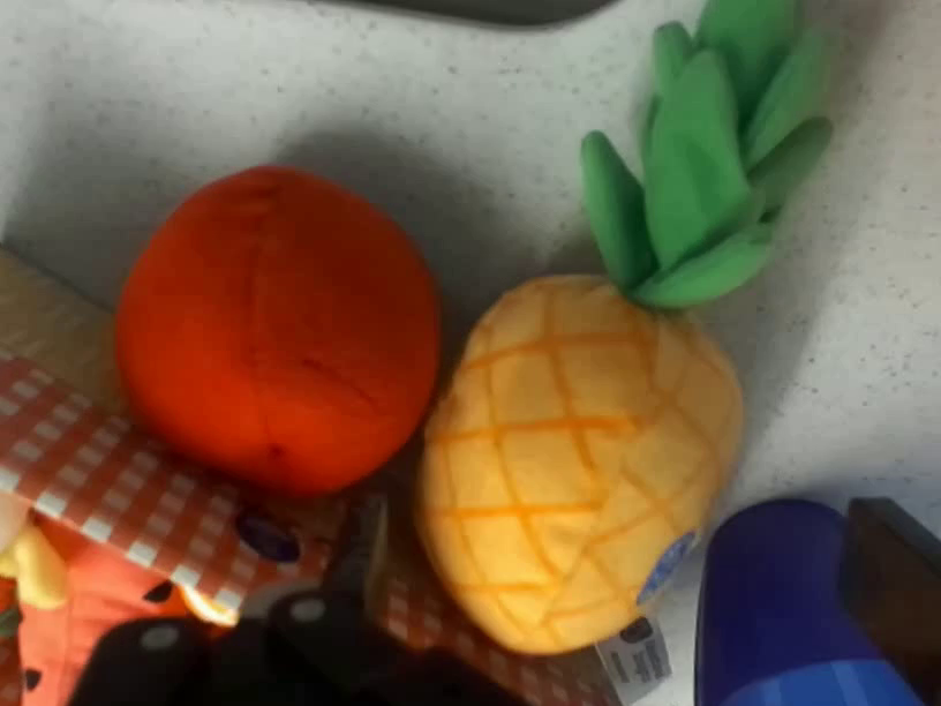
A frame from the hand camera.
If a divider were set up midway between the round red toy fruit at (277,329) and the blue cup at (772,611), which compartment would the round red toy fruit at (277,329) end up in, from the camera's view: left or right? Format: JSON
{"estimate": "left"}
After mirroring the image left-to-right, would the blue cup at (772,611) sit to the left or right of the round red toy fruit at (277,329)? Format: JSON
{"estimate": "left"}
